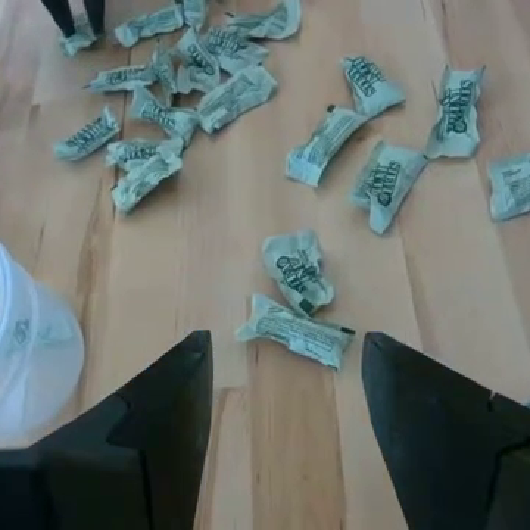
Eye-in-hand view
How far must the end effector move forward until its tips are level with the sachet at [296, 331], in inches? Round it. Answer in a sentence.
The axial distance from the jaws to the sachet at [296, 331] is 5 inches.

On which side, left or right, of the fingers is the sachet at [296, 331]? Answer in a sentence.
The lateral correction needed for the sachet at [296, 331] is to the right.

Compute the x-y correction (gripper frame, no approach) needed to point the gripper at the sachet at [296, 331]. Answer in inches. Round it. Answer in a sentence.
The alignment correction needed for the sachet at [296, 331] in the gripper's frame is 1 inch right and 2 inches down.

